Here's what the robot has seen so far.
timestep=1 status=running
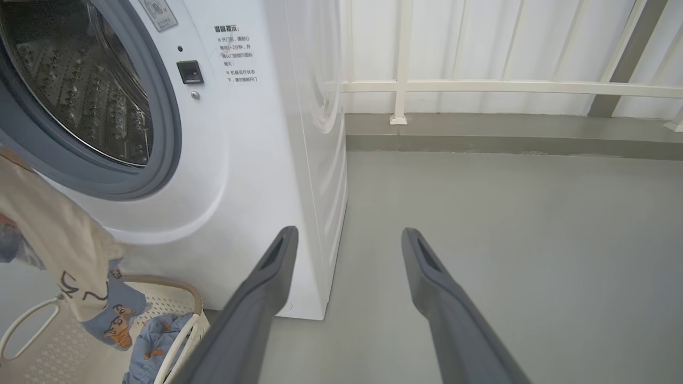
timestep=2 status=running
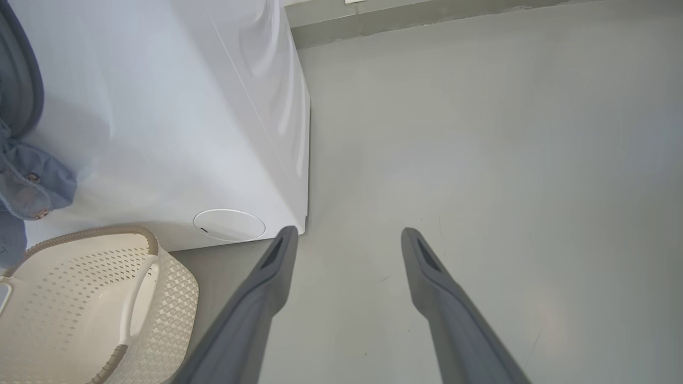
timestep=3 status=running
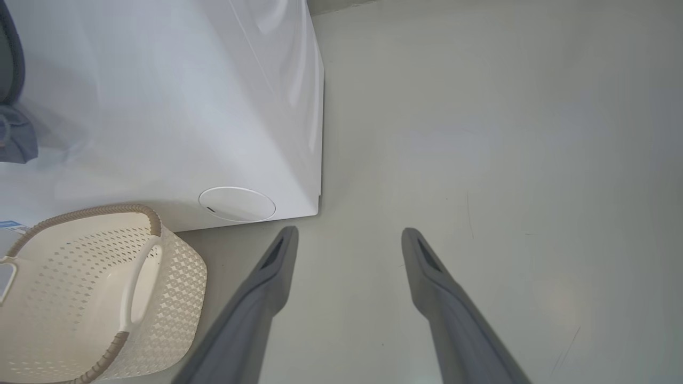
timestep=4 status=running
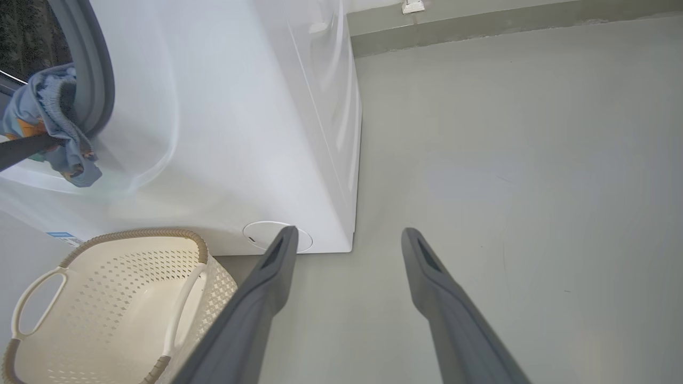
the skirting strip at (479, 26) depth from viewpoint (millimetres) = 717
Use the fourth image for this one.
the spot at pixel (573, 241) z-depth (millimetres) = 352
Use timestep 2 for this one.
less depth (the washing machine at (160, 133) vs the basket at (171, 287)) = washing machine
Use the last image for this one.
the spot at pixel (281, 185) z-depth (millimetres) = 293
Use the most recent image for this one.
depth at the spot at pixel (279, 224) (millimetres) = 360
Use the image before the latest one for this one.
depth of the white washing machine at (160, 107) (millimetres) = 228
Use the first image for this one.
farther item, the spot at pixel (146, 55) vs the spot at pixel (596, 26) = spot at pixel (596, 26)
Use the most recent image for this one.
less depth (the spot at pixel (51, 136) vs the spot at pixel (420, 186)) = spot at pixel (51, 136)
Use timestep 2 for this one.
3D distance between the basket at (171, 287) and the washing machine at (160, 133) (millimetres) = 222
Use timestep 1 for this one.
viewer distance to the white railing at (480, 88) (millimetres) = 929
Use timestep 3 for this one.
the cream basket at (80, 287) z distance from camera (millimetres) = 432
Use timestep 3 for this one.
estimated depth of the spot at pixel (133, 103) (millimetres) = 222
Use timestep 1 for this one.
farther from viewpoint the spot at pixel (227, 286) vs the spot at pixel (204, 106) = spot at pixel (227, 286)
